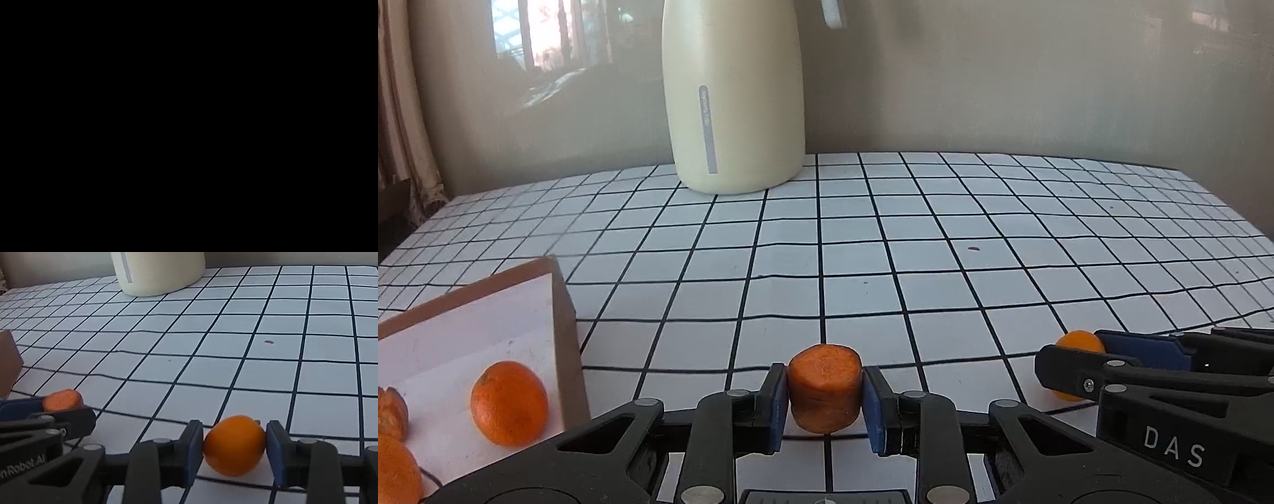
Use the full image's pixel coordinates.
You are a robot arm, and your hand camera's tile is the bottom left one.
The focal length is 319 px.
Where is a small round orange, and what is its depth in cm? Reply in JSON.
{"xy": [235, 446], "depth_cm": 13.4}
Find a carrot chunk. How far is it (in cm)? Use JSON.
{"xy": [62, 400], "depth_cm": 18.4}
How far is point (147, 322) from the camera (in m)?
0.358
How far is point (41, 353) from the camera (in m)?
0.334
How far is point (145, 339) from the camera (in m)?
0.323
